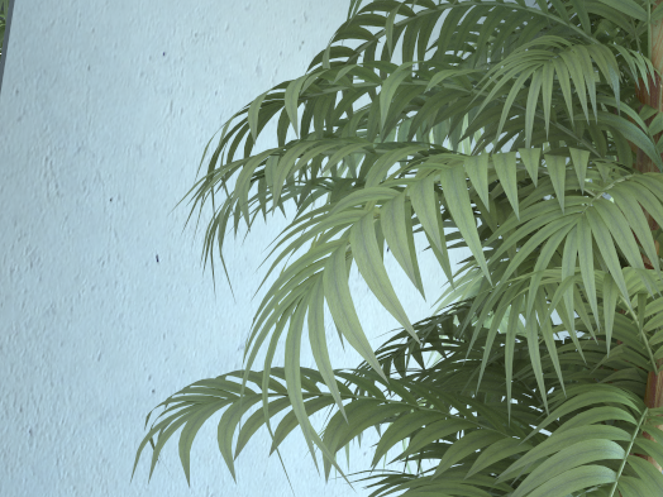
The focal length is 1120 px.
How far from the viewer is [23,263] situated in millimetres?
1801

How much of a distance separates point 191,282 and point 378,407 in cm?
108

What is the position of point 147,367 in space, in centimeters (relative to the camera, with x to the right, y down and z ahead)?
(-31, 20, 192)

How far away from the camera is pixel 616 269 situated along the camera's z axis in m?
0.73

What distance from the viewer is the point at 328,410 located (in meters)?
2.11

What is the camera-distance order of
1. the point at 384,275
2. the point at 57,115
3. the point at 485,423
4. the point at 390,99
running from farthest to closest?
1. the point at 57,115
2. the point at 485,423
3. the point at 390,99
4. the point at 384,275

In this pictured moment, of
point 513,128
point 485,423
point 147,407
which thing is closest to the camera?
point 513,128

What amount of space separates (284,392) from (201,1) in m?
1.12

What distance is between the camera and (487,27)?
1.17 m

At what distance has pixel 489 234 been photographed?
3.42 ft

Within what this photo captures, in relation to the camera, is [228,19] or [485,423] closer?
[485,423]

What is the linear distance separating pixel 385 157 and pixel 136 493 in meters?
1.19

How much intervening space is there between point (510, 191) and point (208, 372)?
1.30 metres

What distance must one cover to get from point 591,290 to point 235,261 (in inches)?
51.1

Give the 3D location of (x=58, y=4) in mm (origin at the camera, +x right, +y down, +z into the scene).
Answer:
(-423, -381, 1791)

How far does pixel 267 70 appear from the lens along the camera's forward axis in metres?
1.98

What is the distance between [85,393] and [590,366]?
42.4 inches

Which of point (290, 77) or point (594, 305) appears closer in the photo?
point (594, 305)

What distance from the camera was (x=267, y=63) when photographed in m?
1.98

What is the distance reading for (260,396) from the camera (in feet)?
2.99

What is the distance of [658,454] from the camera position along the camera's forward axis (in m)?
0.80

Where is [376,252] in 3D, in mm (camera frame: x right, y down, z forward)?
(27, 2, 681)
